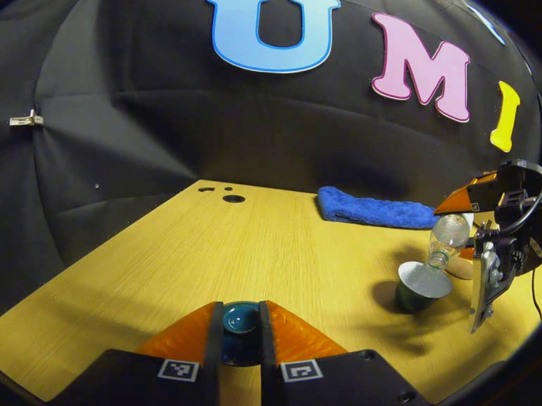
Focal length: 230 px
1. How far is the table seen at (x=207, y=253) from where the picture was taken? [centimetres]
Around 30.5 centimetres
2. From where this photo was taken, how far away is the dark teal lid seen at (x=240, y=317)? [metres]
Around 0.118 metres
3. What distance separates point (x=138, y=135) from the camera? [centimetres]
Around 53.3 centimetres
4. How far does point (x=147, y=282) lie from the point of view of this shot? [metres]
Around 0.214 metres
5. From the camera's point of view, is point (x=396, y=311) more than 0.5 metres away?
Nope
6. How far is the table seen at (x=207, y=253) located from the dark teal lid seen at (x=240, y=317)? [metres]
Around 0.200 metres
